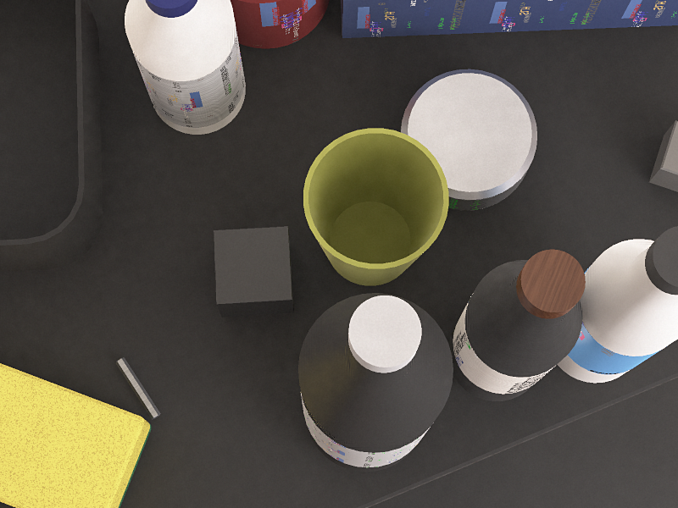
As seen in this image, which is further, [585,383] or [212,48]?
[585,383]

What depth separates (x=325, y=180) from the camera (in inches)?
32.65

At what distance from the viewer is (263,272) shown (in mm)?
850

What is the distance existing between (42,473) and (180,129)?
234mm

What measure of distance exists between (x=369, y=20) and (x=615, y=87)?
0.548 feet

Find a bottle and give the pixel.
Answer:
(518, 325)

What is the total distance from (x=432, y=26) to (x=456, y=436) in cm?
26.2

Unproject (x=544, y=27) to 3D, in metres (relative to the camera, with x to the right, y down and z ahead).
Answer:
(0.134, -0.148, 0.926)

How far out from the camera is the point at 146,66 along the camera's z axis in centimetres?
81.1

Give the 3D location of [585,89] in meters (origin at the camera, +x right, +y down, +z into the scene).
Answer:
(0.160, -0.107, 0.924)

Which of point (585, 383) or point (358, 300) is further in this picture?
point (585, 383)

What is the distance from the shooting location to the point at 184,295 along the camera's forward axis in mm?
893

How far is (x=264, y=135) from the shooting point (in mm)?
915

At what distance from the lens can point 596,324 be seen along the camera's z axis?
751mm

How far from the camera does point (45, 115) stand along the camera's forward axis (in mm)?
914

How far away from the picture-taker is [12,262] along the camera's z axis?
0.87 m

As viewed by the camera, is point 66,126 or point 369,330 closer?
point 369,330

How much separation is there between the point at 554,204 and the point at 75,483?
0.34m
